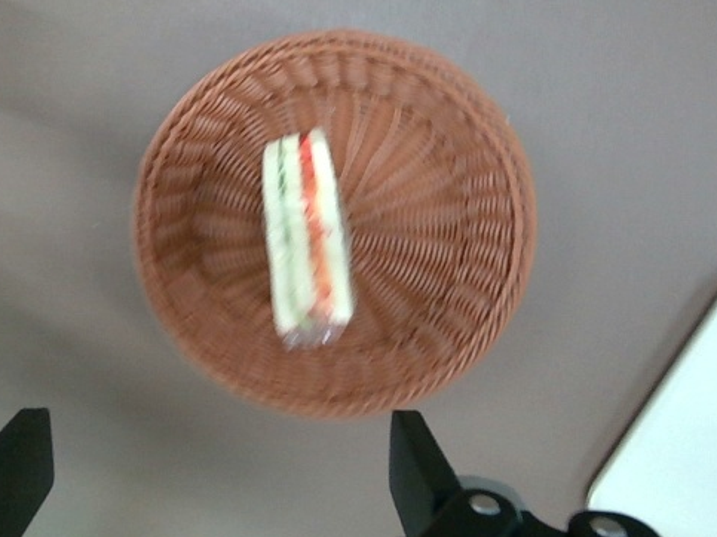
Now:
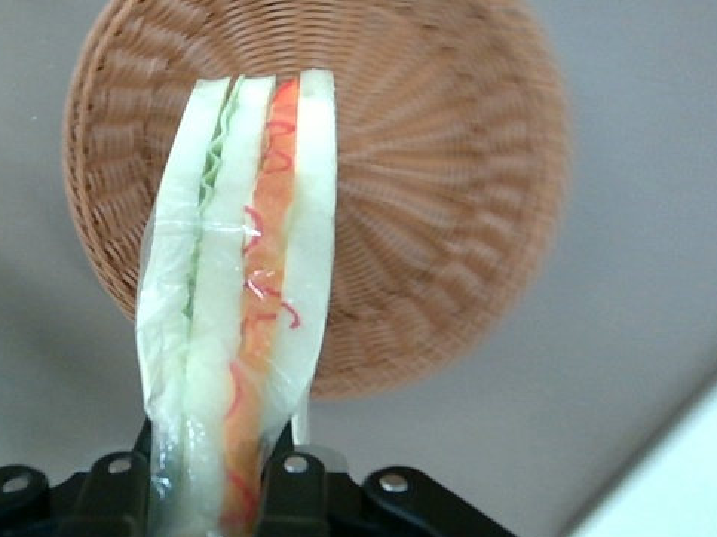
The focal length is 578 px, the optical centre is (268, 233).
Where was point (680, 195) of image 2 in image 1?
[628, 201]
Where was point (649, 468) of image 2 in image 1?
[646, 422]
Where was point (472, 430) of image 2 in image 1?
[498, 417]
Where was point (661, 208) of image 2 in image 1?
[615, 214]
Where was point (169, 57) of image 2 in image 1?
[204, 161]
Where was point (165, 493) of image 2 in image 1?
moved
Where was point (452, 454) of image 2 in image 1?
[484, 439]
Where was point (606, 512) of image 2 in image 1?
[618, 464]
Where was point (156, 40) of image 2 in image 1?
[193, 153]
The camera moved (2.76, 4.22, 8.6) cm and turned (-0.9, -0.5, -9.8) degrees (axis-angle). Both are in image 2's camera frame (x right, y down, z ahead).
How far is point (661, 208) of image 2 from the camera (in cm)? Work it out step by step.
Match in image 1: (615, 214)
Lens distortion: small
With the camera's turn undone = (615, 214) rotated by (0.9, 0.5, 9.8) degrees = (621, 265)
Disparity in y = 265 - 208 = 57 px
Pixels from centre = 265 - 233 = 32 px
Depth = (focal length · move down - pixels from centre · move ahead) / disparity = (578 · 4.22 - 32 · 8.6) / 57 = (2439.16 - 275.2) / 57 = 2163.96 / 57 = 38.0 cm
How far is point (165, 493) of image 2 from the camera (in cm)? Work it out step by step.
Match in image 1: it moved, so can't triangulate
Estimated depth ≈ 12.4 cm
